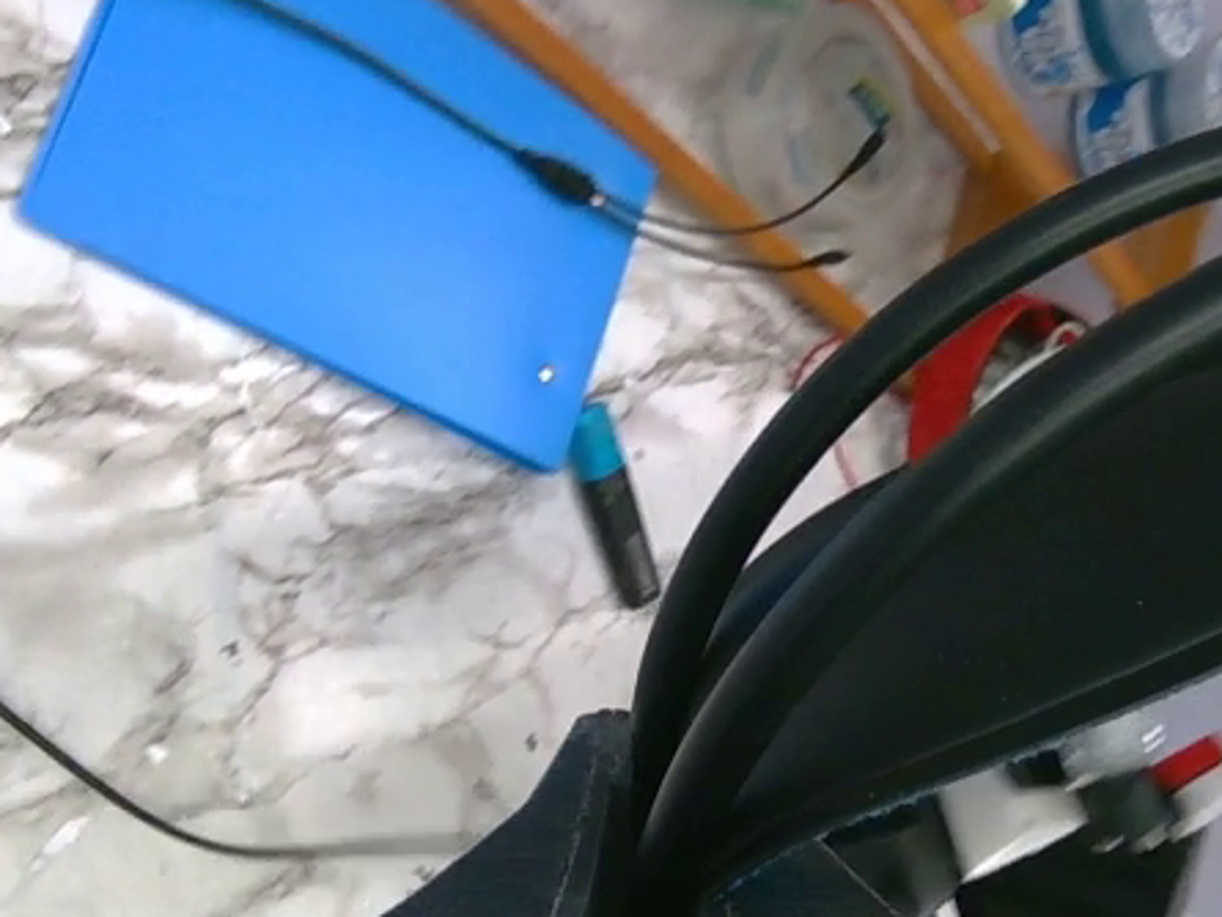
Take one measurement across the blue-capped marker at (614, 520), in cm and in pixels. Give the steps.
Physical size ≈ 10.4 cm
Opposite edges: (582, 411), (639, 606)
Size in the image = √((639 - 582)² + (606 - 411)²) = 203 px
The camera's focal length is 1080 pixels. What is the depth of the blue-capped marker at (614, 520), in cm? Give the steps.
Distance = focal length × physical size / size in the image = 1080 × 10.4 / 203 = 55.3 cm
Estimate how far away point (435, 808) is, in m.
0.490
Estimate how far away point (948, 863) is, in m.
0.271
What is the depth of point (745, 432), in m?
0.615
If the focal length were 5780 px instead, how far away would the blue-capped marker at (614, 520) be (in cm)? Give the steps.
Distance = focal length × physical size / size in the image = 5780 × 10.4 / 203 = 296.1 cm
